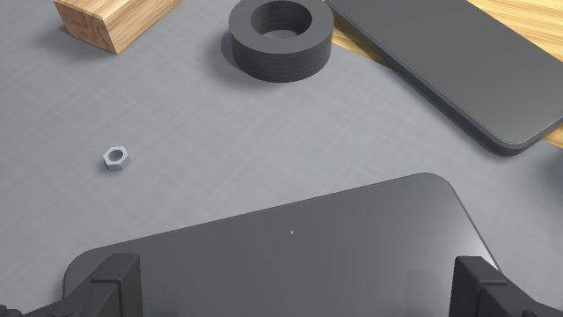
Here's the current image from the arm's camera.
Is the camera more than 20 centimetres away from the phone at pixel [310, 256]?
Options: No | Yes
No
What's the depth to the nut at pixel [114, 154]?
Options: 11.9 centimetres | 7.4 centimetres | 19.3 centimetres
19.3 centimetres
I want to know how far pixel [403, 13] is from the camera.
Options: 12.6 centimetres | 24.0 centimetres | 87.6 centimetres | 45.8 centimetres
24.0 centimetres
I want the one farther from the camera, pixel [6, 89] or pixel [469, 199].
Options: pixel [469, 199] | pixel [6, 89]
pixel [6, 89]
Say the depth of pixel [240, 276].
Options: 24.8 centimetres | 15.2 centimetres | 5.8 centimetres | 9.4 centimetres
15.2 centimetres
which is deeper pixel [362, 140] or pixel [317, 283]
Options: pixel [362, 140] | pixel [317, 283]
pixel [362, 140]
